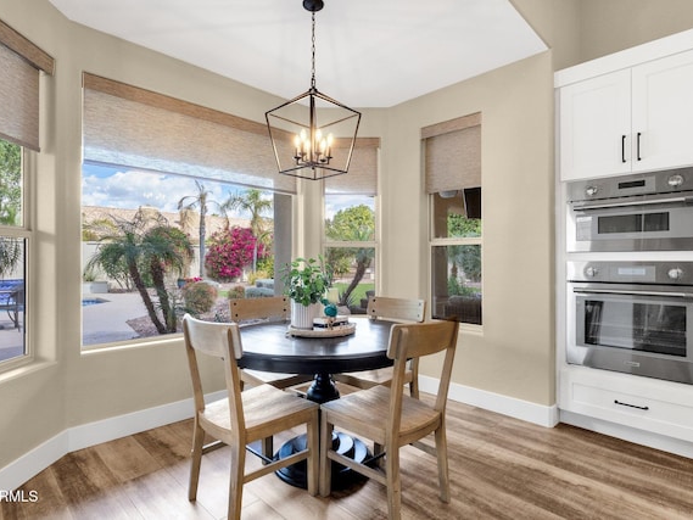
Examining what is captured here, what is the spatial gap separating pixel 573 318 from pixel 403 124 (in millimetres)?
2182

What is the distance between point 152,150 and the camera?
2804 mm

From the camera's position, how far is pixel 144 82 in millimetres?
2718

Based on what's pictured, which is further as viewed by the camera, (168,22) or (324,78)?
(324,78)

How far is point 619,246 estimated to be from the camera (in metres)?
2.63

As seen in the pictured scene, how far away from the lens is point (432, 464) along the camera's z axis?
229cm

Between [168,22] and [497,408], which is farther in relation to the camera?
[497,408]

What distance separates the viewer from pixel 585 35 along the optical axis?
10.4ft

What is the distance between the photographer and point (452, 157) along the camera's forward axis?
137 inches

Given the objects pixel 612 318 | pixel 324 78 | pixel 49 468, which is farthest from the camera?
pixel 324 78

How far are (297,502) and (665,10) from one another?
3961 millimetres

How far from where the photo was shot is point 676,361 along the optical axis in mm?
2410

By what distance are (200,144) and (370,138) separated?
1.60m

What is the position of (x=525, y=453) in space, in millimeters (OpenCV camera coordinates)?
(1093, 1185, 2437)

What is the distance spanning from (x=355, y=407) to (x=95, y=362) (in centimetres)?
175

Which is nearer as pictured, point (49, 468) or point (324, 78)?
point (49, 468)

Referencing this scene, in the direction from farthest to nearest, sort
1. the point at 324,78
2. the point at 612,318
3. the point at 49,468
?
1. the point at 324,78
2. the point at 612,318
3. the point at 49,468

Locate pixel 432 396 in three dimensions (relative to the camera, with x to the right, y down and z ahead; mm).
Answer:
(757, 1198, 3484)

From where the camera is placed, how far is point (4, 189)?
2.14 metres

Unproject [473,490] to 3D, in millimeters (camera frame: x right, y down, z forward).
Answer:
(649, 1182, 2041)

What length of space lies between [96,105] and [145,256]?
1044mm

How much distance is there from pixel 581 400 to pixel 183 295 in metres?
2.99

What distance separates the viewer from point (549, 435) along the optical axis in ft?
8.85
